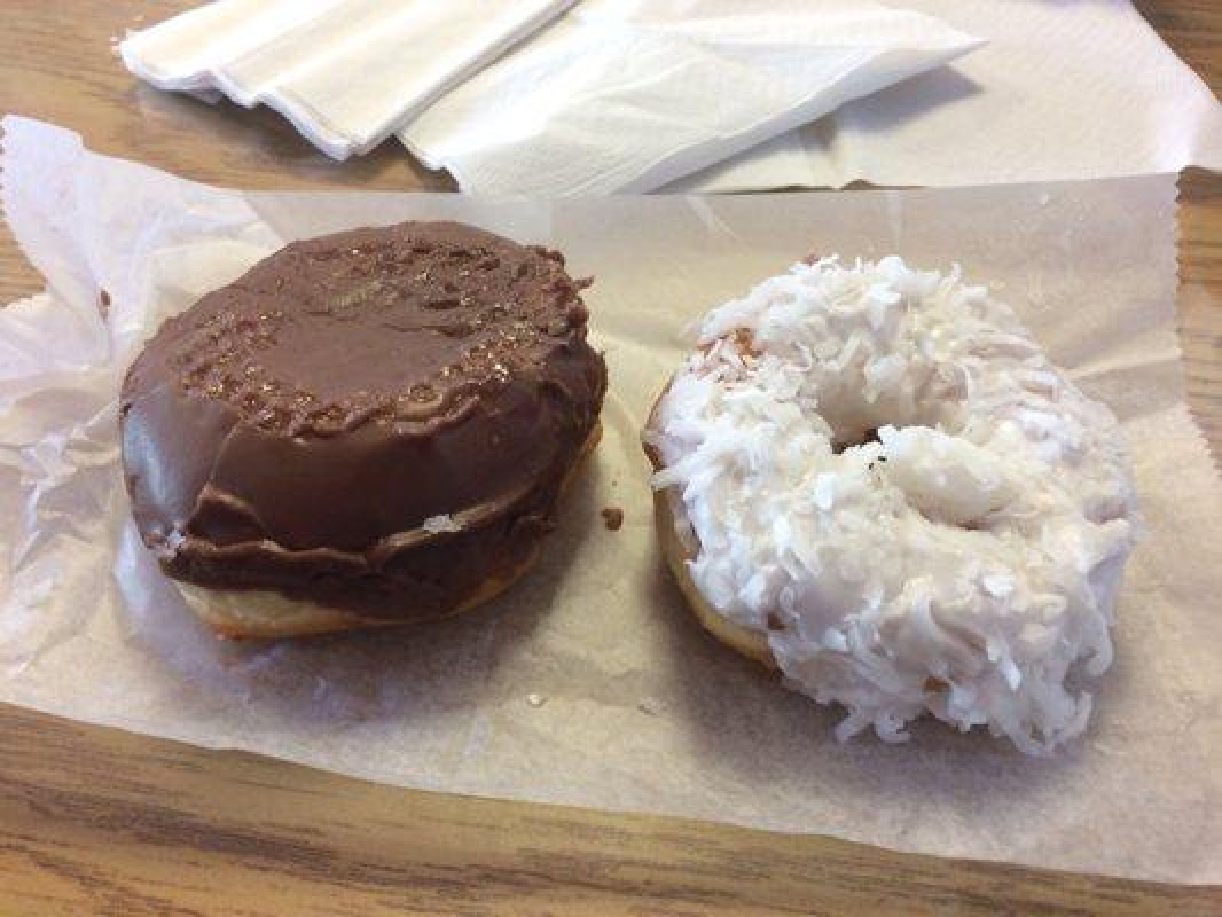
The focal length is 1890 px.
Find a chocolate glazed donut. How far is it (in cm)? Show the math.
Location: (363, 429)
Opposite edges: (138, 526), (583, 328)
Apparent size = √((583 - 138)² + (526 - 328)²) = 487 px
Real size ≈ 8.5 cm
Distance = focal length · real size / apparent size = 1890 · 8.5 / 487 = 33.0 cm
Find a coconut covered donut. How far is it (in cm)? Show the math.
Location: (897, 500)
Opposite edges: (705, 322), (1090, 698)
Apparent size = √((1090 - 705)² + (698 - 322)²) = 538 px
Real size ≈ 9.2 cm
Distance = focal length · real size / apparent size = 1890 · 9.2 / 538 = 32.3 cm
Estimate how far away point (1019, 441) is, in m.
0.33
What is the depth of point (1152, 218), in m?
0.40
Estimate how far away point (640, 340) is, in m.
0.40
